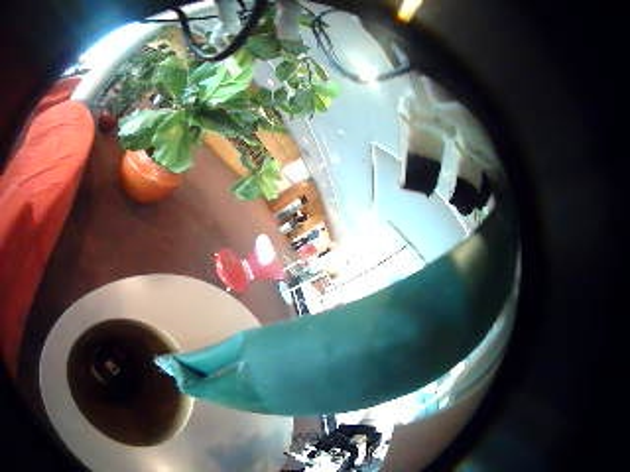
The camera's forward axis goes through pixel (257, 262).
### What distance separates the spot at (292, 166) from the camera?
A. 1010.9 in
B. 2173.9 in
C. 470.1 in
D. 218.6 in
D

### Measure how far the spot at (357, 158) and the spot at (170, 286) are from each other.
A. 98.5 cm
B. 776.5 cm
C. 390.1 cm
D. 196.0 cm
C

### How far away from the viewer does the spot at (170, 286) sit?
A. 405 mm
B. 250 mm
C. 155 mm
A

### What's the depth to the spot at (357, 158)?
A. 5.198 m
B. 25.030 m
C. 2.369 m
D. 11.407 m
C

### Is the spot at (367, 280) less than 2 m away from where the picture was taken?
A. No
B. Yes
A

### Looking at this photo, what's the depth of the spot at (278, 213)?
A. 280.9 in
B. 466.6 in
A

